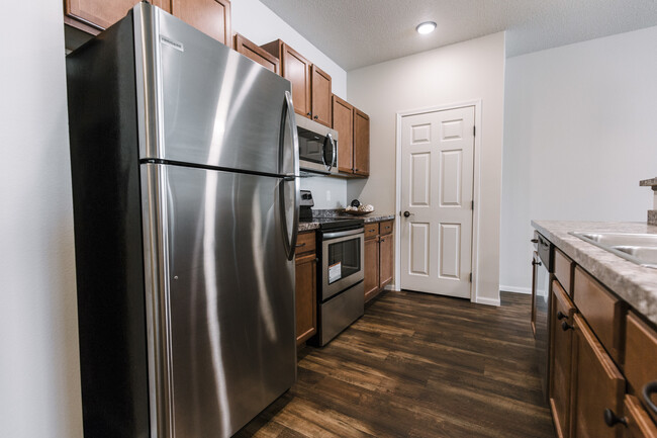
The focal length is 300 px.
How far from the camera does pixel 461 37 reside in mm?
3041

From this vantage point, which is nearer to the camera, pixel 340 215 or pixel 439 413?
pixel 439 413

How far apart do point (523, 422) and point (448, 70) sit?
3.15 metres

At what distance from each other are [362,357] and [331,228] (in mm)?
911

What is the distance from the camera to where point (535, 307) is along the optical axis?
1950 mm

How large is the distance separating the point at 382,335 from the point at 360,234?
0.84 m

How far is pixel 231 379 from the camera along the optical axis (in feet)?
4.05

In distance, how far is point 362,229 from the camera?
8.76 feet

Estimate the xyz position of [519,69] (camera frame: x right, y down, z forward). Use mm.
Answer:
(2143, -1683, 3359)

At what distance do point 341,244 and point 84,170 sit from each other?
1638 millimetres

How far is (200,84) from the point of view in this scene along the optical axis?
106cm

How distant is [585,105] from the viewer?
309 cm

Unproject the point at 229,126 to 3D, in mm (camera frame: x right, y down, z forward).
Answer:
(-388, -362, 1177)

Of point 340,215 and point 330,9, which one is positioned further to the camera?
point 340,215

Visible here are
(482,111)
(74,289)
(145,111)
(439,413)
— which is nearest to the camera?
(145,111)

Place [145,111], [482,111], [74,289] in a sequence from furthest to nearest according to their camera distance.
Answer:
1. [482,111]
2. [74,289]
3. [145,111]

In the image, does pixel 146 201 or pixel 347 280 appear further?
pixel 347 280

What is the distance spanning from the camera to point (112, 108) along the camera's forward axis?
1.03 metres

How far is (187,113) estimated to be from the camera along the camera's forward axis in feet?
3.36

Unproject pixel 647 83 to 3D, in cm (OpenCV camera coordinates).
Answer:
(309, -131, 290)

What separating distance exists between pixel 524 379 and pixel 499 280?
5.58 ft

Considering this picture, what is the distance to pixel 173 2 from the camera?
1428 mm

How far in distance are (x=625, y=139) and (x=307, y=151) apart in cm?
316
